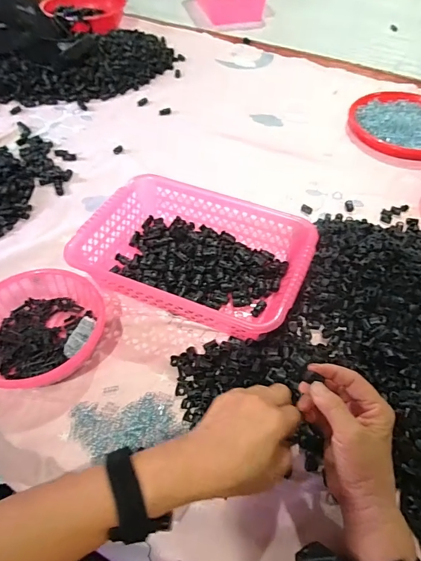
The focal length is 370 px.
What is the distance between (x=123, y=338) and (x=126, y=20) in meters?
1.10

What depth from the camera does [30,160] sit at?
0.76 metres

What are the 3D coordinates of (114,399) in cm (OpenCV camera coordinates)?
(-11.8, 14.9, 44.7)

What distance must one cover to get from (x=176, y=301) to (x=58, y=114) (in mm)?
643

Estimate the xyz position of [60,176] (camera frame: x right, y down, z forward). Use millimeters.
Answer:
(-284, -192, 734)

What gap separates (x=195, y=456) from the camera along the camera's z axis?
0.944ft

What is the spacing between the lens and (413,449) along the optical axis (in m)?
0.39

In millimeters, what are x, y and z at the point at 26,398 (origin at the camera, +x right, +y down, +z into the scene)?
(-224, 146, 446)

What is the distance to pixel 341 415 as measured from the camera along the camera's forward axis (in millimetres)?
319

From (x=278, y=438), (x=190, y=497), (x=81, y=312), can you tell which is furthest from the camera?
(x=81, y=312)

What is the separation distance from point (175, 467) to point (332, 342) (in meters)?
0.29

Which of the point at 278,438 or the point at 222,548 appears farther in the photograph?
the point at 222,548

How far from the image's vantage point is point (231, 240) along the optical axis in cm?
59.5

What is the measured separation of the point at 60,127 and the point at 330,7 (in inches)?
42.07

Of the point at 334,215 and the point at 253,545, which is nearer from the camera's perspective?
the point at 253,545

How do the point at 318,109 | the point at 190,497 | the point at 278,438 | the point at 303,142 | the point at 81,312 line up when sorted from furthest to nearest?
the point at 318,109
the point at 303,142
the point at 81,312
the point at 278,438
the point at 190,497

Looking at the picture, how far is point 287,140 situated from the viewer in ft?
2.67

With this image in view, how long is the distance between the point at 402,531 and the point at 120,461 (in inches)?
9.71

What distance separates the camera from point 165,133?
0.85m

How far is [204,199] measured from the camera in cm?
59.6

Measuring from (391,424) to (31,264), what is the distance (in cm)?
52.9

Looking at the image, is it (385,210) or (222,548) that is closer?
(222,548)

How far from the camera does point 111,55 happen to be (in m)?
0.99
